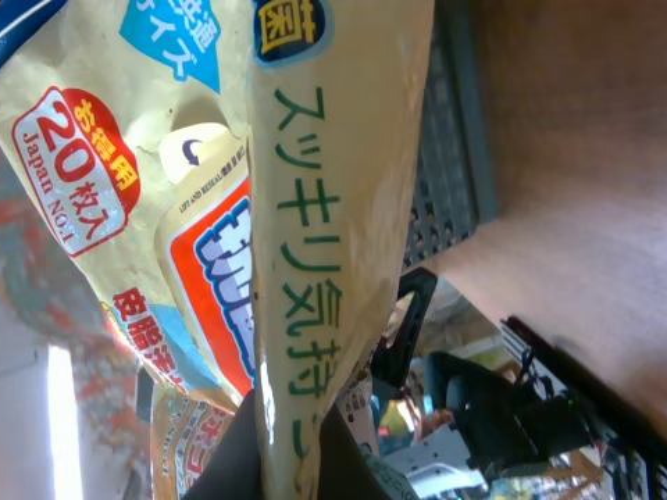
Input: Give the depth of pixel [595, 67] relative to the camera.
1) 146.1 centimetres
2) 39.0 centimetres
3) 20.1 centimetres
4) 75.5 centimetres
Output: 2)
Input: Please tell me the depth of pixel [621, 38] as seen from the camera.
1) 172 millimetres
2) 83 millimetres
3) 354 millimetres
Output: 3)
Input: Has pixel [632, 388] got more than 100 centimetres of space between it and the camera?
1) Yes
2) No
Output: 2)
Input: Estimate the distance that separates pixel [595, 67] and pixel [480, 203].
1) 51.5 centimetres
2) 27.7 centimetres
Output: 2)
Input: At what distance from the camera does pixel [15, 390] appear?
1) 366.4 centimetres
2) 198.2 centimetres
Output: 2)
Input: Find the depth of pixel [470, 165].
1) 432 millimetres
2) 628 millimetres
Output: 2)
